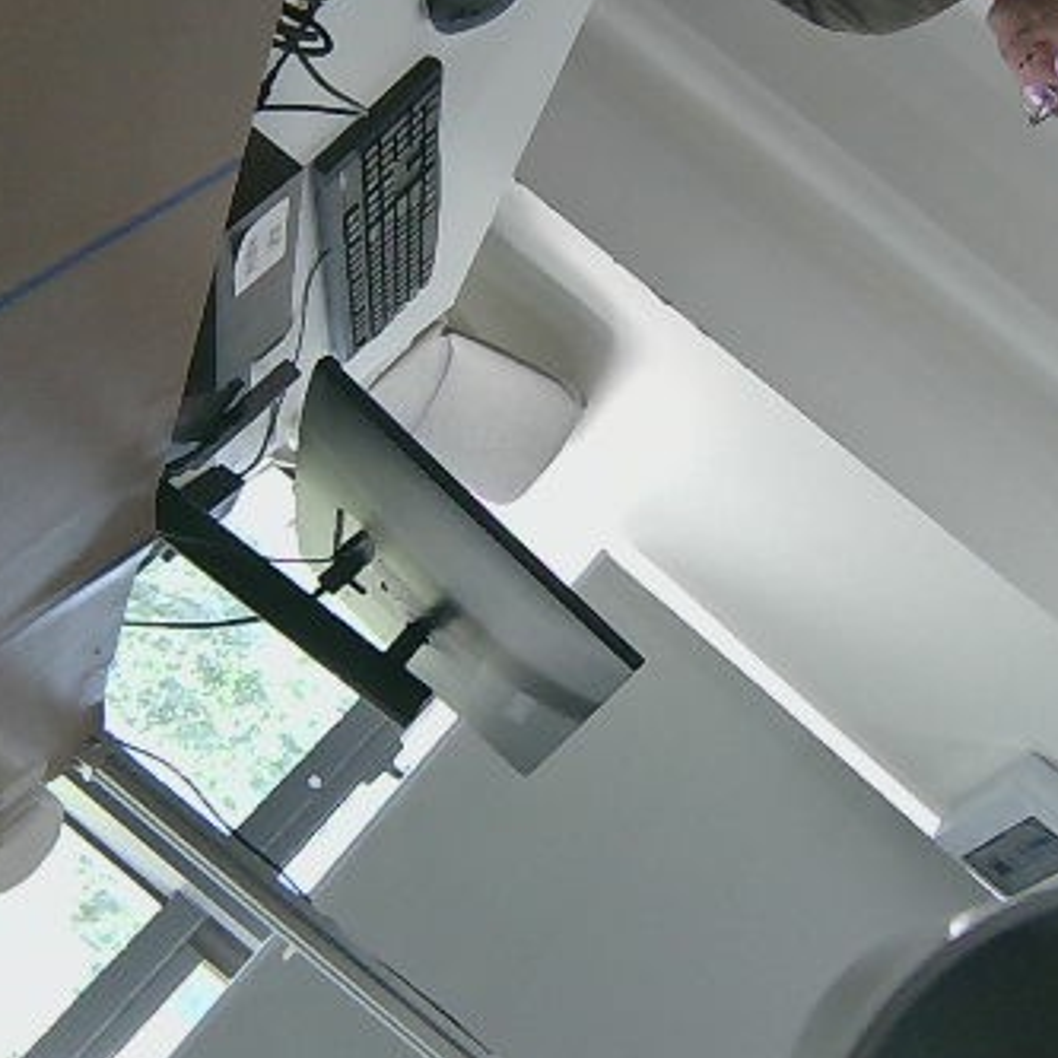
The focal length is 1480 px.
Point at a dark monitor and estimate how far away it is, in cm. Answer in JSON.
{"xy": [516, 656], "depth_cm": 115.3}
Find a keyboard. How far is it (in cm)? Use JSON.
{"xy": [382, 169], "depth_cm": 124.5}
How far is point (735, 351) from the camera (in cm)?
242.1
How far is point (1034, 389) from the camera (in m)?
2.558
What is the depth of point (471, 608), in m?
1.148
